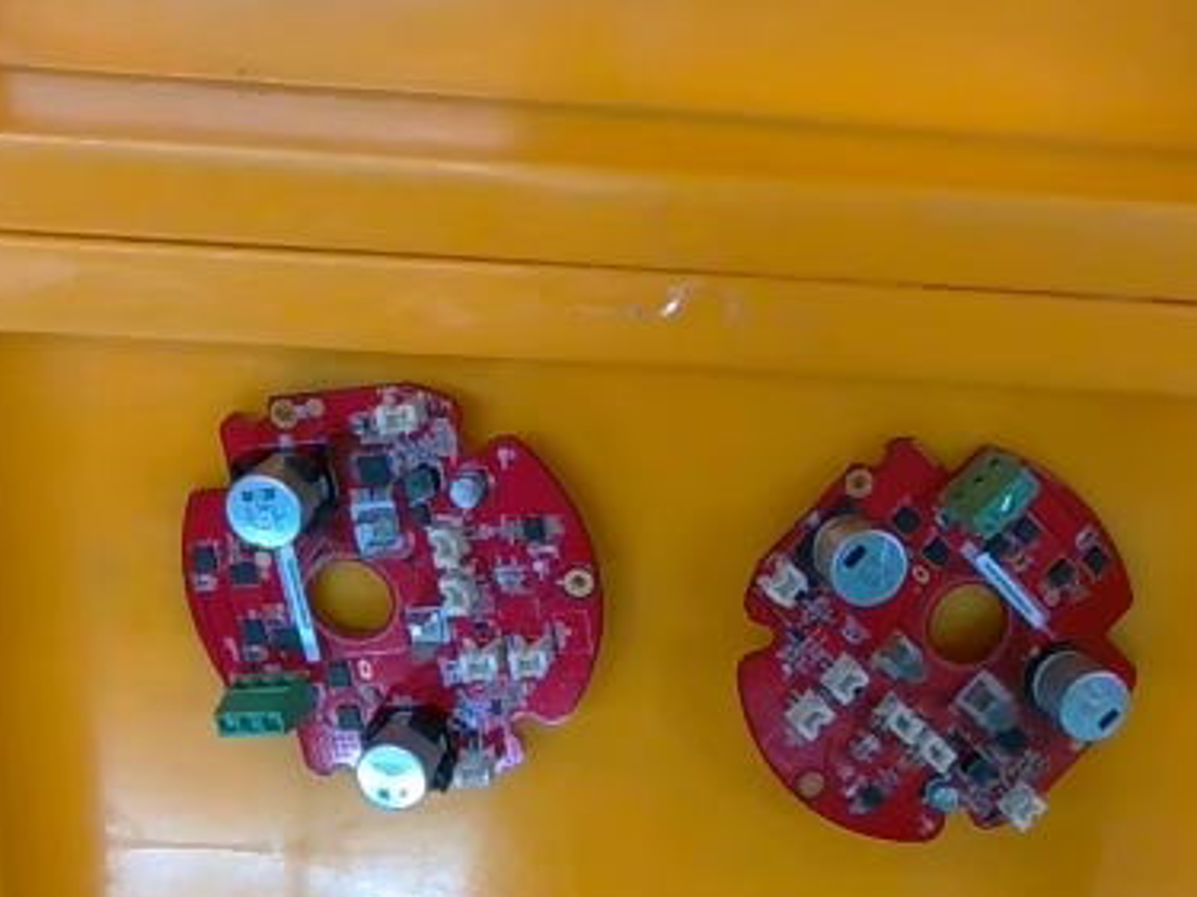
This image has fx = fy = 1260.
Which is smaller in the real world: the red circuit board at (853, 716) or the cylindrical component at (1077, 694)?
cylindrical component
Versus the cylindrical component at (1077, 694), is the red circuit board at (853, 716) further right or further left in the image?
left
